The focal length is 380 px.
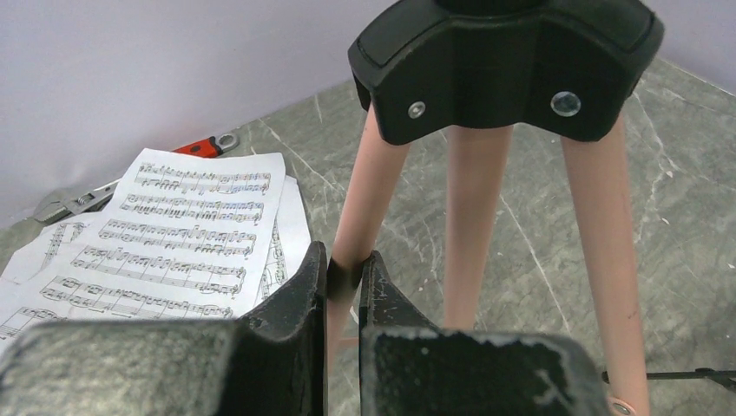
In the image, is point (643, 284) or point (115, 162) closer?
point (643, 284)

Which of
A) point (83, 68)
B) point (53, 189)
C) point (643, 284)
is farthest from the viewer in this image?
point (53, 189)

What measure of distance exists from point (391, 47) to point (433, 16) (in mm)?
13

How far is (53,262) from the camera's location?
375mm

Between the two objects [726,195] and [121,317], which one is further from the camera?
[726,195]

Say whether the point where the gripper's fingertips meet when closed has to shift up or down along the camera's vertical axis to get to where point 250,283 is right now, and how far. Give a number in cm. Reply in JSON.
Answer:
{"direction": "down", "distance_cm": 5.9}

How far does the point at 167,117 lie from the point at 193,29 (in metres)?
0.117

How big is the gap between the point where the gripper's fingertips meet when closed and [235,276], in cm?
28.3

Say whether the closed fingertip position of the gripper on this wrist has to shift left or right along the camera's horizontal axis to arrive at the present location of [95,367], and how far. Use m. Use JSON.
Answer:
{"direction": "left", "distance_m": 0.017}

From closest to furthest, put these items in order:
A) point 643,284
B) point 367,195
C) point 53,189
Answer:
point 367,195 < point 643,284 < point 53,189

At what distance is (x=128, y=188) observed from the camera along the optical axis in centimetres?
46.3

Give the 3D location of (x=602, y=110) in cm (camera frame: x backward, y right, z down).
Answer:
(-9.9, 6.3, -2.7)

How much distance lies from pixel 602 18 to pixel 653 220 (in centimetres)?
41.1

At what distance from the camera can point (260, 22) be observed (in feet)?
1.531

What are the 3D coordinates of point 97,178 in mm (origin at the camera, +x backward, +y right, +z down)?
(-485, -352, -41)

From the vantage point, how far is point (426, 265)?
1.286ft

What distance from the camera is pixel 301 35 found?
0.506m

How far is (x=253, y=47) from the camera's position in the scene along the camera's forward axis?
0.483 metres

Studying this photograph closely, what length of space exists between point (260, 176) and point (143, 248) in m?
0.153

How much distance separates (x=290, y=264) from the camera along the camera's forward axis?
398 mm

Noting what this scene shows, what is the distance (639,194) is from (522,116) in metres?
0.411

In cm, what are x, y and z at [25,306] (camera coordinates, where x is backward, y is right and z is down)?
(-33.1, -30.5, 8.6)

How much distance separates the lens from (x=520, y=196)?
0.436 metres

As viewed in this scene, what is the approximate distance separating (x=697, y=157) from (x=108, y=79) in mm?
704

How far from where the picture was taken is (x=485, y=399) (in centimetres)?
3.0

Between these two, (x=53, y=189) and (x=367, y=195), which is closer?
(x=367, y=195)

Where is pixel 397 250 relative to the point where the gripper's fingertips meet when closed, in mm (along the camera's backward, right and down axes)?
(-256, 38, 25)
